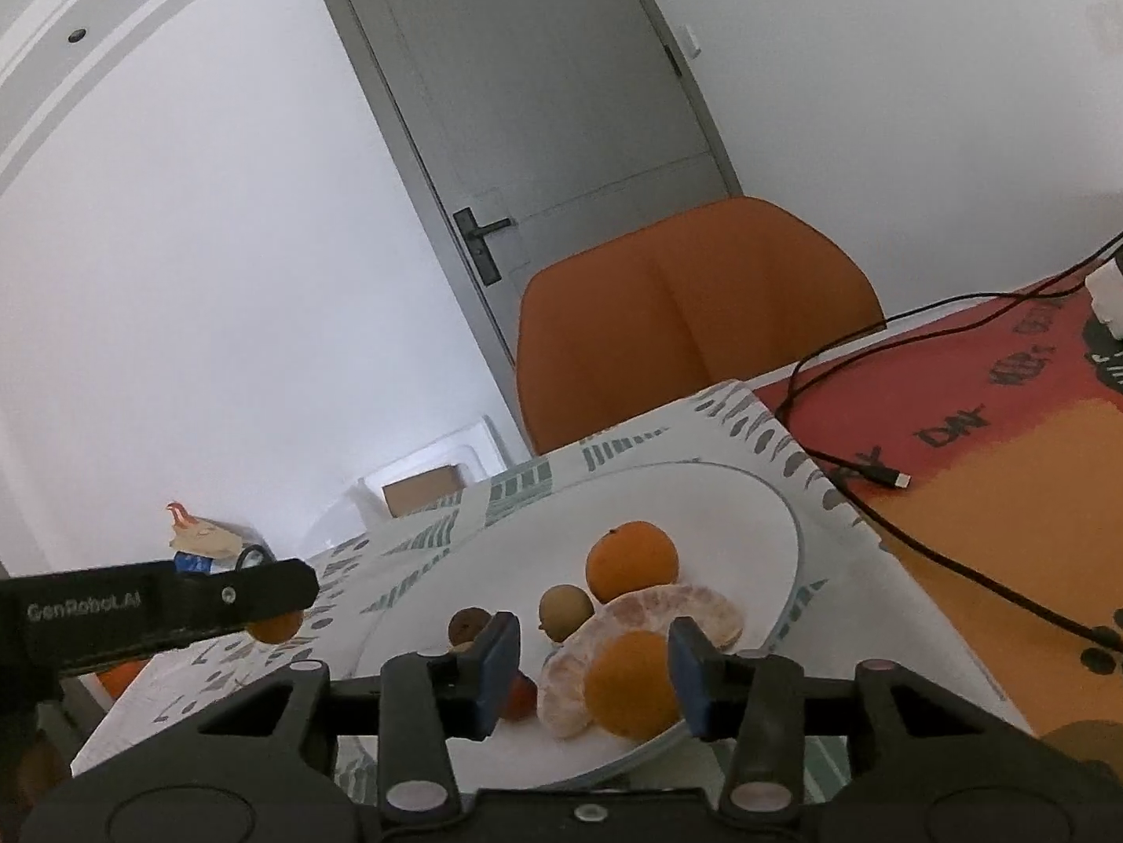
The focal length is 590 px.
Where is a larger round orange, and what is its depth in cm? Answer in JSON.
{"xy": [637, 558], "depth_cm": 25.7}
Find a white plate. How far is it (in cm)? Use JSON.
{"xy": [733, 529], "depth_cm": 25.3}
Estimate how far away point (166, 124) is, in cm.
128.9
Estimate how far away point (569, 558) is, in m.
0.32
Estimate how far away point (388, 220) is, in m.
1.52
